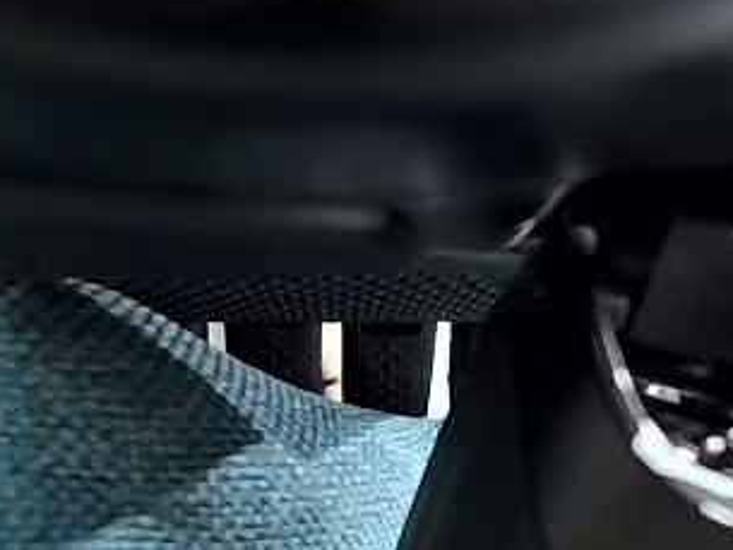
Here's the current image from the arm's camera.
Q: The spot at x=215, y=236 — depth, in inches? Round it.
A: It's about 3 inches away.
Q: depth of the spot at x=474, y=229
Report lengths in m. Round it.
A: Somewhere near 0.07 meters.
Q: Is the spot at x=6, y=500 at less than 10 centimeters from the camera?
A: Yes
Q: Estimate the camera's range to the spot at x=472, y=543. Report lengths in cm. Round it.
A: It's roughly 7 centimeters from the lens.
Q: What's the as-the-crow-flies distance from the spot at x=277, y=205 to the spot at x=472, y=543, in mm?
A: About 36 millimeters, straight-line.
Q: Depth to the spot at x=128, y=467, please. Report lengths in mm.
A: I'd estimate 80 millimeters.
